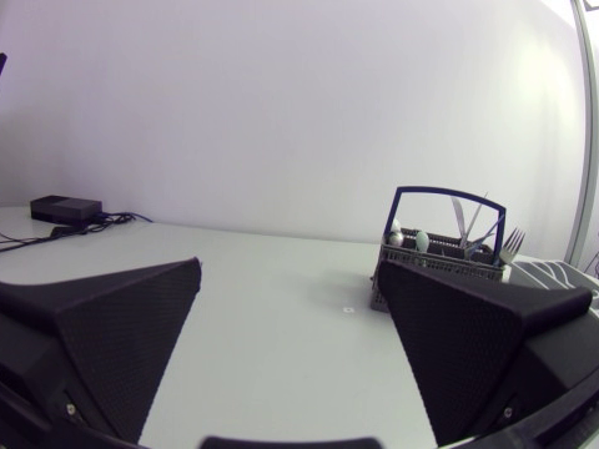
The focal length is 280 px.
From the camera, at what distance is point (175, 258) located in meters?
0.559

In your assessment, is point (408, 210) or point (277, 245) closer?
point (277, 245)

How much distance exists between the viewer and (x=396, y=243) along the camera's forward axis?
0.485 m

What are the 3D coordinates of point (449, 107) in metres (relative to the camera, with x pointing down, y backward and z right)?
(-0.360, -0.753, 0.483)

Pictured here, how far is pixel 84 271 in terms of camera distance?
0.420 meters

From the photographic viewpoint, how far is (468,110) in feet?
2.488

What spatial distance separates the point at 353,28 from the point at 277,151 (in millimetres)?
438

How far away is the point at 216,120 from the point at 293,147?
0.229 metres

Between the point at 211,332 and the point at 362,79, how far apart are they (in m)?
0.729

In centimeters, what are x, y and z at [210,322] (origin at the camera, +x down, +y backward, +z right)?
(14.3, -37.6, -12.7)

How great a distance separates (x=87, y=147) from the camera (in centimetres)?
69.6

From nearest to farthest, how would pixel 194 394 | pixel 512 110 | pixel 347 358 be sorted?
pixel 194 394, pixel 347 358, pixel 512 110

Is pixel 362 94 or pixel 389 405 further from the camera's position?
pixel 362 94

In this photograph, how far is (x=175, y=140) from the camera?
0.720 m

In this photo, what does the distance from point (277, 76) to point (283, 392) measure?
72.6cm

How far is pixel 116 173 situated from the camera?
0.729 m

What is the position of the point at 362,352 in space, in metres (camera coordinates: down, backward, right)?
(0.175, -0.351, 0.086)

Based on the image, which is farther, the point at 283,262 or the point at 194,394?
the point at 283,262

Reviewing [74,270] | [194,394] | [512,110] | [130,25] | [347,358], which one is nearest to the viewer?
[194,394]

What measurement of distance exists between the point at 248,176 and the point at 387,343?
22.28 inches

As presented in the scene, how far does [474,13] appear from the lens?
65.7 centimetres

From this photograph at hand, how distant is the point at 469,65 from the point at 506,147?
32.5cm

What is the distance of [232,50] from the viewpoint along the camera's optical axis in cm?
66.4
